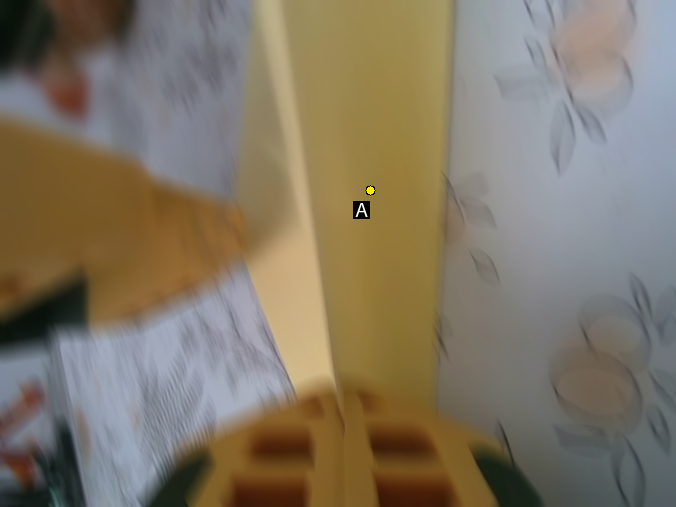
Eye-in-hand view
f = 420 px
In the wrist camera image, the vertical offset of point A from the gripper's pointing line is four centimetres up.
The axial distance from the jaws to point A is three centimetres.
